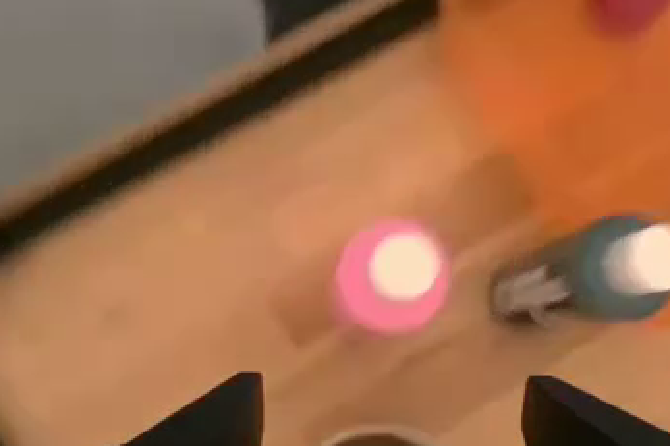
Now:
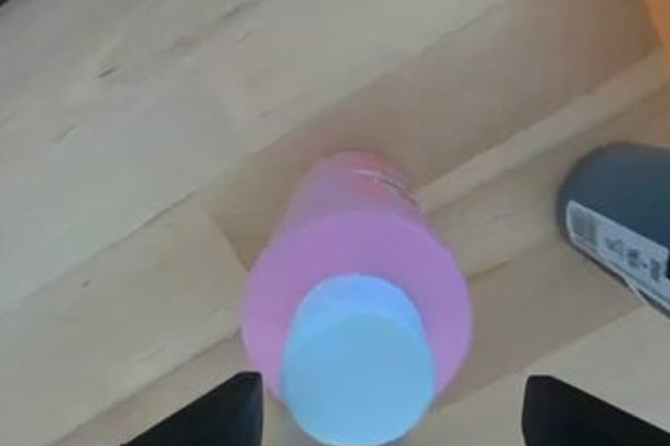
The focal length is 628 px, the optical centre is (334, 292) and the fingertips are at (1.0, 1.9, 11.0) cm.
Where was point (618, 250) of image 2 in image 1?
[523, 292]
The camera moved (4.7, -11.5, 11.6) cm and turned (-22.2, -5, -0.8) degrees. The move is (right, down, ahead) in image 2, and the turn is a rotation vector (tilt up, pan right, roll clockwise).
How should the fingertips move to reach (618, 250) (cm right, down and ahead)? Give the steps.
In image 1: (523, 292)
Lens distortion: small
Corrected for the turn = (523, 292) rotated by (22.2, 5, 0.8) degrees = (605, 35)
Parallax in y = 35 − 250 = -215 px
Pixels from centre = 35 − 292 = -257 px
Depth = (focal length × move down − pixels from centre × move ahead) ÷ parallax = (628 × (-11.5) − (-257) × 11.6) ÷ (-215) = (-7222 − (-2981.2)) ÷ (-215) = -4240.8 ÷ (-215) = 19.7 cm
Right of the camera = (x − centre x) × depth ÷ focal length = (618 − 334) × 19.7 ÷ 628 = 8.9 cm
Down from the camera = (y − centre y) × depth ÷ focal length = (250 − 292) × 19.7 ÷ 628 = -1.3 cm
From the fingertips = (right, down, depth) − fingertips = (8.9, -1.3, 19.7) − (1.0, 1.9, 11.0) = (7.9, -3.2, 8.7) cm
Is that point where the fingertips would close? no
